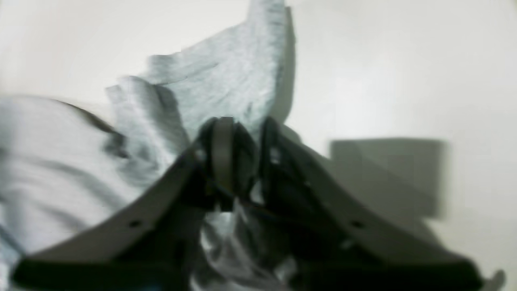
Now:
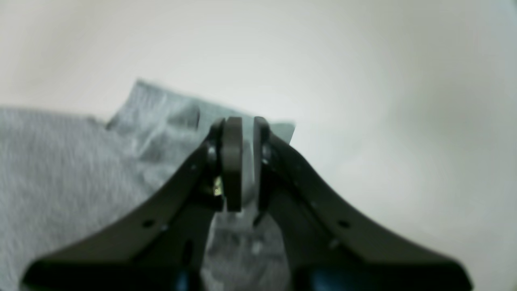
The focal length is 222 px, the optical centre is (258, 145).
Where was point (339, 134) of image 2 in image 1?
out of view
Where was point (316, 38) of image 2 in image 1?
out of view
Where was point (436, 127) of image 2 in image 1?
out of view
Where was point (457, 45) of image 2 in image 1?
out of view
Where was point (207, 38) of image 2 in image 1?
out of view
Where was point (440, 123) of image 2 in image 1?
out of view
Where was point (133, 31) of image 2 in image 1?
out of view
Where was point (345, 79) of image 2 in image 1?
out of view
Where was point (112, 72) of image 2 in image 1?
out of view
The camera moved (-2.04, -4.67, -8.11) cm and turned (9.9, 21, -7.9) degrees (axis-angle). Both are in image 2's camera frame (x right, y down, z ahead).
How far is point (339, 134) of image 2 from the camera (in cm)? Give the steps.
Same point in image 1: out of view, so can't triangulate
Estimated depth ≈ 19.6 cm
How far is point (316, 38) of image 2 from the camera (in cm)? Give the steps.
Same point in image 1: out of view, so can't triangulate
Estimated depth ≈ 21.0 cm
